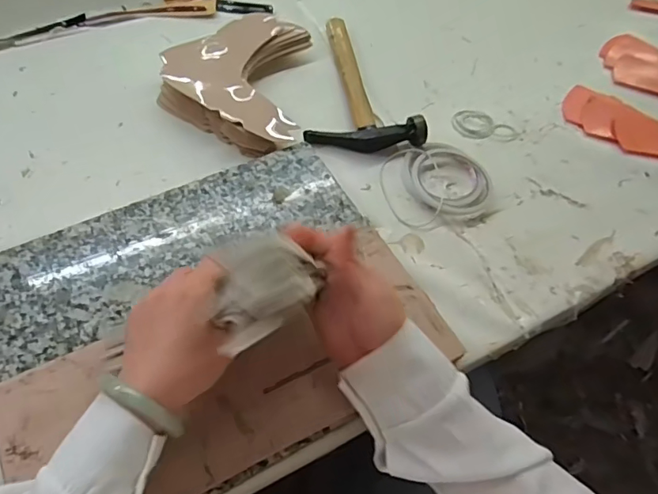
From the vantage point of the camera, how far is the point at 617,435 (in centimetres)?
124.9

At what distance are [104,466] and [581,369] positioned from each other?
129.5 cm

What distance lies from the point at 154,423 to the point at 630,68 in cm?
80.0

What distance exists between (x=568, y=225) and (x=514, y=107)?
18.5 centimetres

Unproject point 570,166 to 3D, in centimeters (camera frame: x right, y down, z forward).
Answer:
(28.8, -9.9, 64.9)

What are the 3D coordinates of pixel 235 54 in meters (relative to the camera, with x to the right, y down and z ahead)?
(-0.116, -0.238, 0.592)

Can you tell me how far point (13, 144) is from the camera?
0.517m

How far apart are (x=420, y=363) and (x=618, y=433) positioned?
1114mm

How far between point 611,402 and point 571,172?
883 millimetres

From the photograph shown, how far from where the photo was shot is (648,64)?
2.564 feet

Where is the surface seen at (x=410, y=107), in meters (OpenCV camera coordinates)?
(0.103, -0.182, 0.658)

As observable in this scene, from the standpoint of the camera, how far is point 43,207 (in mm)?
484

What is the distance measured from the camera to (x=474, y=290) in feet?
1.728

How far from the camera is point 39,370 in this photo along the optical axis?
381mm

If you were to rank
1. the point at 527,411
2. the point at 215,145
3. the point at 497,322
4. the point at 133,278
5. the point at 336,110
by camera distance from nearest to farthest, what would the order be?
the point at 133,278 < the point at 497,322 < the point at 215,145 < the point at 336,110 < the point at 527,411

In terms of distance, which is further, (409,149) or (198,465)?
(409,149)

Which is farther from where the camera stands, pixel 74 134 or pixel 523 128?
pixel 523 128

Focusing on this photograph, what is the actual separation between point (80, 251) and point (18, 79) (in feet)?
0.965

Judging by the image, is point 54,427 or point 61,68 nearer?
point 54,427

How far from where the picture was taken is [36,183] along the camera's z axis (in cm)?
49.8

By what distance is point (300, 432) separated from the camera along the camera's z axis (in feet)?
1.321

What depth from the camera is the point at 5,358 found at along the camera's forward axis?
0.381 metres

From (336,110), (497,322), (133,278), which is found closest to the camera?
(133,278)
